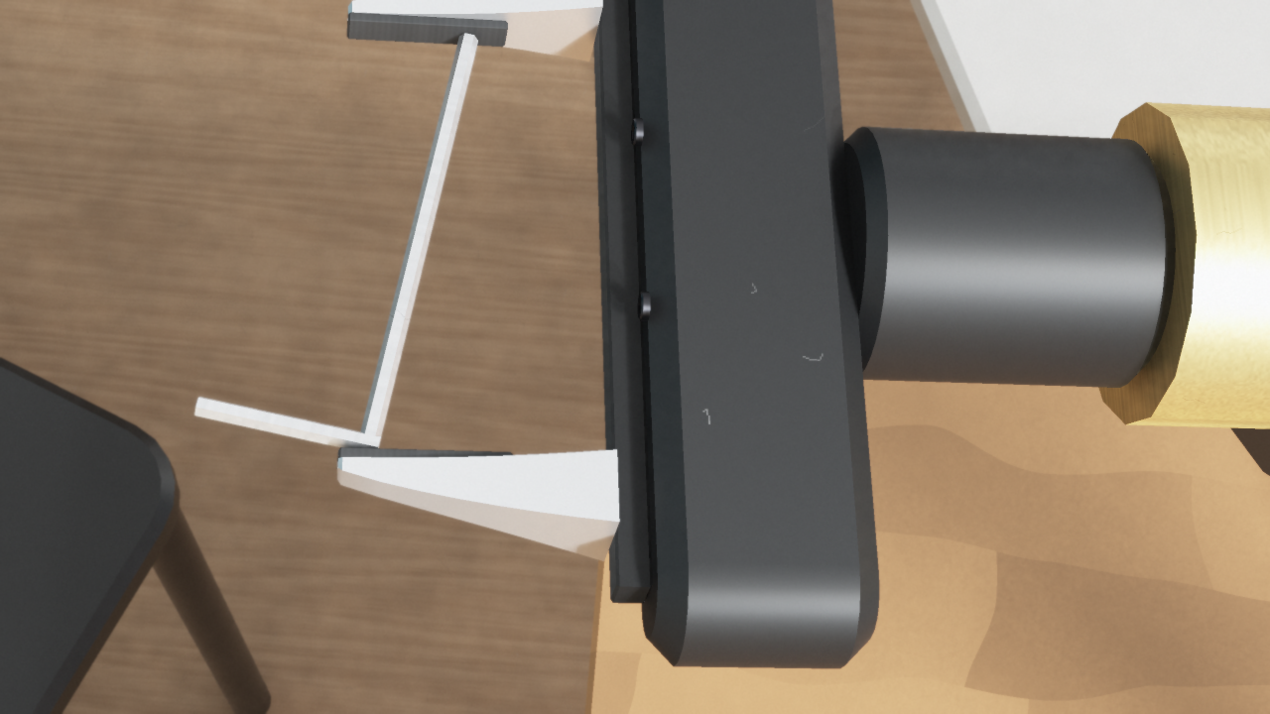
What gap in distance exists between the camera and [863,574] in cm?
38.4

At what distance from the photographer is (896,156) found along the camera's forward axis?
0.408m

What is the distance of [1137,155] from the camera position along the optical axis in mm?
417

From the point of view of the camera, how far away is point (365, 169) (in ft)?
5.915

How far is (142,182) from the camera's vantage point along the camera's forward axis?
5.885 ft

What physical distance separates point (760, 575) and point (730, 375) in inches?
1.39

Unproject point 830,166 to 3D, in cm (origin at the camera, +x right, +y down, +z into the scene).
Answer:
(3.4, -3.3, 41.5)

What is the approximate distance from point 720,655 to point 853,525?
30mm

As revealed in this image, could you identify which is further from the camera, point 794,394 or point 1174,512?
point 1174,512

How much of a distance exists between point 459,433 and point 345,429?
4.383 ft

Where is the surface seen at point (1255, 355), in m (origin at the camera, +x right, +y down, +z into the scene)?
(0.107, 0.000, 0.409)

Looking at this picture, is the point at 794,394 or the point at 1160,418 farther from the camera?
the point at 1160,418

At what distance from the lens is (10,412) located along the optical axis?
1235 mm

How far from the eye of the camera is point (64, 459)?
1.226m

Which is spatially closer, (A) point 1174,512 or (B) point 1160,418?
(B) point 1160,418

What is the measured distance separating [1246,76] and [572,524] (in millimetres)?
1020

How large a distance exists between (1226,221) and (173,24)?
60.27 inches

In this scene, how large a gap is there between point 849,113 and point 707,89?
142.9 centimetres

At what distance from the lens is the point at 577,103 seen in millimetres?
1829

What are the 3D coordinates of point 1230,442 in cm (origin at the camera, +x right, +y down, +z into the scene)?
(19.6, 2.8, 78.2)

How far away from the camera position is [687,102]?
0.416 m

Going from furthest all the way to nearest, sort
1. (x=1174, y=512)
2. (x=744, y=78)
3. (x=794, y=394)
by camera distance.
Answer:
(x=1174, y=512)
(x=744, y=78)
(x=794, y=394)

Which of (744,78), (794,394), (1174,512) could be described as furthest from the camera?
(1174,512)
